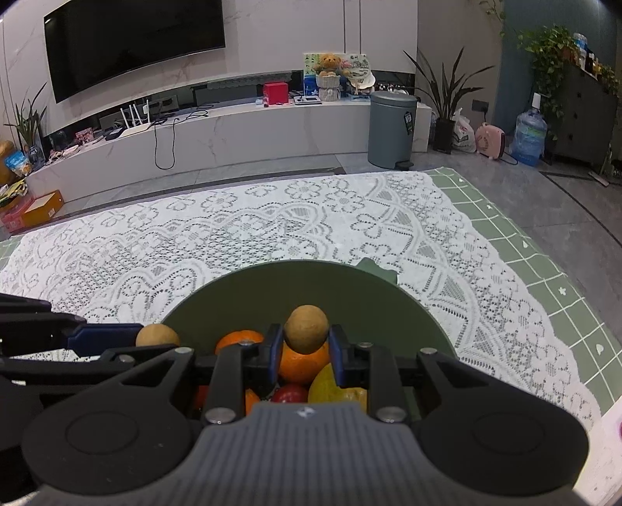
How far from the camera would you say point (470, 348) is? 24.0 cm
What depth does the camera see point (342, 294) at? 22.2 cm
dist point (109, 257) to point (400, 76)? 196.4 cm
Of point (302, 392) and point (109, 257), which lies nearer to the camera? Point (302, 392)
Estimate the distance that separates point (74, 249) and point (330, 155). 151.0 cm
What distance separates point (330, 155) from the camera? 165.4 cm
